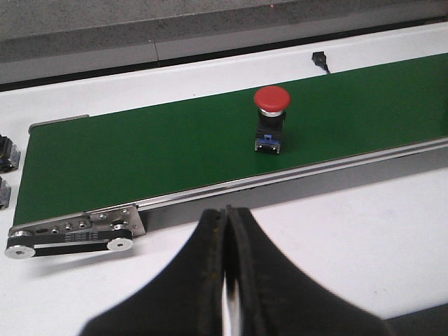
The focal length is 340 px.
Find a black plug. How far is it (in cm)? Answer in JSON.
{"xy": [319, 59], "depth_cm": 62.0}
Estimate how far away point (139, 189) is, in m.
0.385
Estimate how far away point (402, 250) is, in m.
0.401
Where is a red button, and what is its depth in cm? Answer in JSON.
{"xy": [273, 98], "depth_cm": 35.3}
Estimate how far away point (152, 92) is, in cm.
59.5
